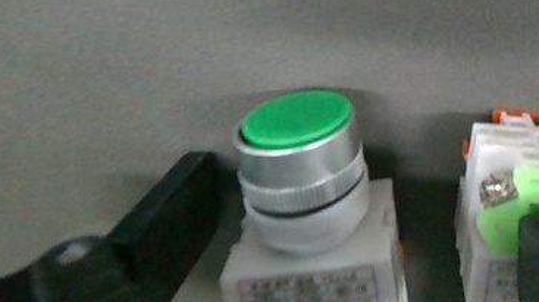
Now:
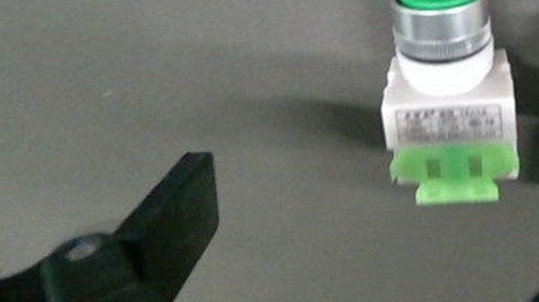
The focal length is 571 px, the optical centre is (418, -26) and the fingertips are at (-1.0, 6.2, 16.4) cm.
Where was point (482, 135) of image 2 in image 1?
out of view
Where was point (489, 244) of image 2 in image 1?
out of view
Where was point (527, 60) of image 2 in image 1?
[423, 172]
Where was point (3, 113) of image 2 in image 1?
out of view
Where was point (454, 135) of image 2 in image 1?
out of view
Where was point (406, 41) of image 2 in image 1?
[252, 191]
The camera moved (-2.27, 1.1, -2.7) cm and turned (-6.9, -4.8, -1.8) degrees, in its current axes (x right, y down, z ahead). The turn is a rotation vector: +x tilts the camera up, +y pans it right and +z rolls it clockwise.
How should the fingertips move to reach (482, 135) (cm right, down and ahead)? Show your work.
Same point in image 1: out of view, so can't triangulate
Estimated depth: about 15.9 cm
Right of the camera = (x - centre x) * depth / focal length = (482 - 418) * 15.9 / 571 = 1.8 cm
Down from the camera = (y - centre y) * depth / focal length = (135 - (-26)) * 15.9 / 571 = 4.5 cm
From the fingertips = (right, down, depth) - fingertips = (1.8, 4.5, 15.9) - (-1.0, 6.2, 16.4) = (2.8, -1.7, -0.5) cm
Is that point where the fingertips would close? maybe
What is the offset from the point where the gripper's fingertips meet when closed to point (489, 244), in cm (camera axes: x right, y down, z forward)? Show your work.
Same point in image 1: out of view, so can't triangulate
Estimated depth: about 20.6 cm
Right of the camera = (x - centre x) * depth / focal length = (489 - 418) * 20.6 / 571 = 2.6 cm
Down from the camera = (y - centre y) * depth / focal length = (244 - (-26)) * 20.6 / 571 = 9.7 cm
From the fingertips = (right, down, depth) - fingertips = (2.6, 9.7, 20.6) - (-1.0, 6.2, 16.4) = (3.6, 3.5, 4.2) cm
Is that point where the fingertips would close? no
